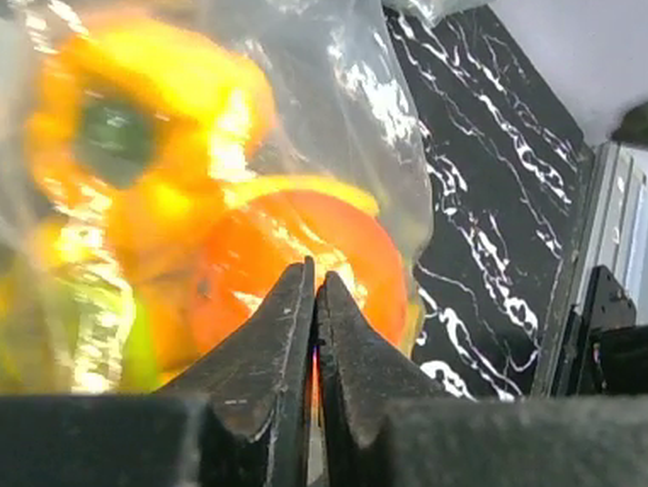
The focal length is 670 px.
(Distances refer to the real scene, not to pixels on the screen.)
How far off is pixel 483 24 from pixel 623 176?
0.255 m

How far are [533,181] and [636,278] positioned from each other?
7.32 inches

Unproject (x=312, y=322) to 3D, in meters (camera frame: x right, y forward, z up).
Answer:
(-0.002, 0.121, -0.014)

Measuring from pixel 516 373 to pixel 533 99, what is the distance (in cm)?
28.4

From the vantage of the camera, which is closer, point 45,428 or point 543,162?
point 45,428

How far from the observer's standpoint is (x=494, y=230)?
1.766 feet

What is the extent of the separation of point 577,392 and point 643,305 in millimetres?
173

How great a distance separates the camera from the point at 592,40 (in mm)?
667

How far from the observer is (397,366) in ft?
0.299

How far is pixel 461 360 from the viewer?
0.468 metres

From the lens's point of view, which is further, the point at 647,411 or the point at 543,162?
the point at 543,162

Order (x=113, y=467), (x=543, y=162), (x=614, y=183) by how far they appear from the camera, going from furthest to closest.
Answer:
(x=614, y=183), (x=543, y=162), (x=113, y=467)

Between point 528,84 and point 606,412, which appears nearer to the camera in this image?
point 606,412

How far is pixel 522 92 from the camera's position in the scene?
2.099 feet

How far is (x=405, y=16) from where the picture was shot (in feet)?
1.760

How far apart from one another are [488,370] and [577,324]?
142 millimetres

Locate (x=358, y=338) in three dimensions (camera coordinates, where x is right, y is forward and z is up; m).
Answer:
(0.005, 0.102, -0.014)

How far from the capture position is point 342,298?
0.402ft

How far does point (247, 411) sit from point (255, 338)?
0.028 m

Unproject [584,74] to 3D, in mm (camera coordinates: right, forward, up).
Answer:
(276, 696, 180)

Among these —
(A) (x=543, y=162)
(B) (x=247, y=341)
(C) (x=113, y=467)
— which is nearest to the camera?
(C) (x=113, y=467)

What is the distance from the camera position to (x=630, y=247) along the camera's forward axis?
0.707 meters

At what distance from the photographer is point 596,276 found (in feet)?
2.063
